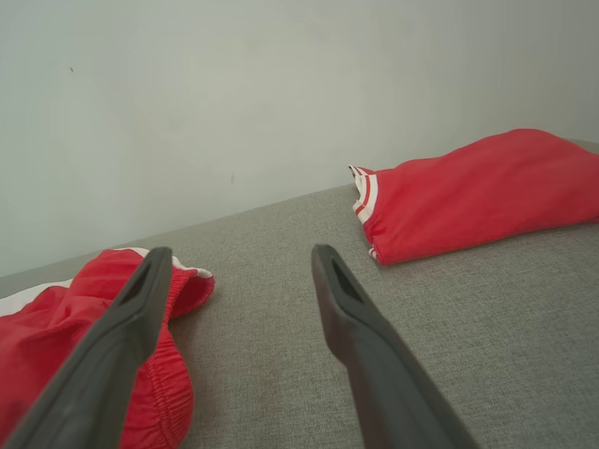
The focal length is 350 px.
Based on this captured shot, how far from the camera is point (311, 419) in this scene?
0.190 meters

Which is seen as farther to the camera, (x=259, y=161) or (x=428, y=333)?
(x=259, y=161)

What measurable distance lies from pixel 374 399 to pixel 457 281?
20.2cm

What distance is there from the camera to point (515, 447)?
0.166 metres

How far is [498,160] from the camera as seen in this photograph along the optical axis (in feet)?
1.080

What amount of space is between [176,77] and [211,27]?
3.40 inches

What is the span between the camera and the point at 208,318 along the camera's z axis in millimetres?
266

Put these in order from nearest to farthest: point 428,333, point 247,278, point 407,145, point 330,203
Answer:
point 428,333, point 247,278, point 330,203, point 407,145

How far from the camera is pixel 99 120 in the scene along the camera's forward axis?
1.697 feet

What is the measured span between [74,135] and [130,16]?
0.671 ft

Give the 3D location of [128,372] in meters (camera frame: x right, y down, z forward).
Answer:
(-0.036, 0.032, 0.071)

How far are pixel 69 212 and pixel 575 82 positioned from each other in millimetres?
842

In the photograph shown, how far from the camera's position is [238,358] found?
23.1 cm

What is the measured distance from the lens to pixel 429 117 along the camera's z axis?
565 millimetres

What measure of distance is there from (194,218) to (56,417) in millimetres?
574

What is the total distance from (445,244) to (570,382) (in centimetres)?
11.0

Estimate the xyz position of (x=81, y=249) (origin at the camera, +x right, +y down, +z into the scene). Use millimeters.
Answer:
(-406, 47, 612)

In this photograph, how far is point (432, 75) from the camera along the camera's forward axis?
538mm

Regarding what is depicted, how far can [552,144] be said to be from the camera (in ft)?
1.163

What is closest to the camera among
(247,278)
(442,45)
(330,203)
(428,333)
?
(428,333)

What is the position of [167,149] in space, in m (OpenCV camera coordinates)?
(-0.213, -0.122, 0.549)

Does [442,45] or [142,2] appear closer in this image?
[142,2]

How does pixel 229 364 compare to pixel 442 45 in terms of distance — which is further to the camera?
pixel 442 45
